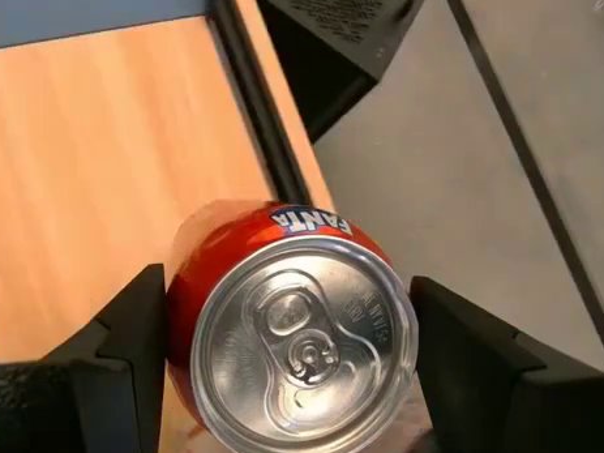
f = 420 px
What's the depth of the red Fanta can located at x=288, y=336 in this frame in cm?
9.1 cm
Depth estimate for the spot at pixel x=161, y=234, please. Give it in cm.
27.8 cm
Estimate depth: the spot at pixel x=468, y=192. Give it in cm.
149.7 cm
